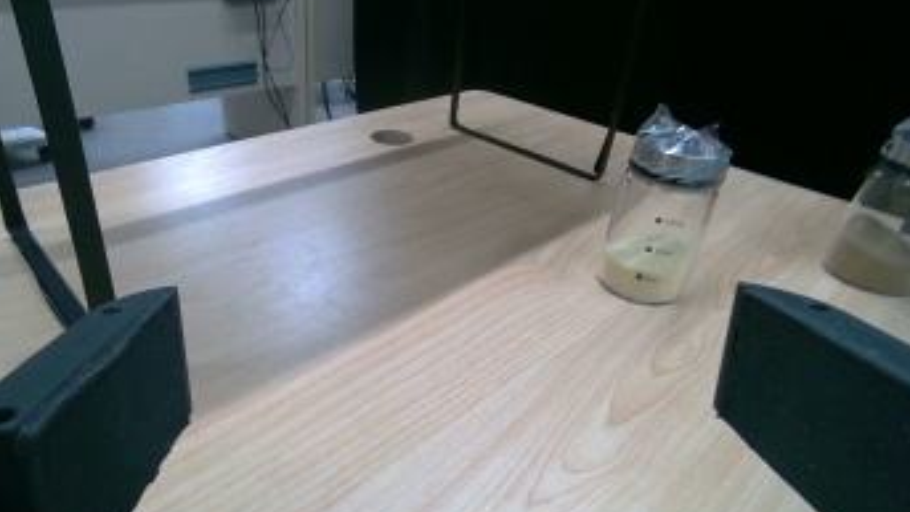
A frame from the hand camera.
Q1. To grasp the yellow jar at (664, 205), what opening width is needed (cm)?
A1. 7.2 centimetres

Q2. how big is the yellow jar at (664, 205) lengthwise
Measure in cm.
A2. 13.7 centimetres

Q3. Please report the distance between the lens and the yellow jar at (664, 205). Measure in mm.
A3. 431 millimetres

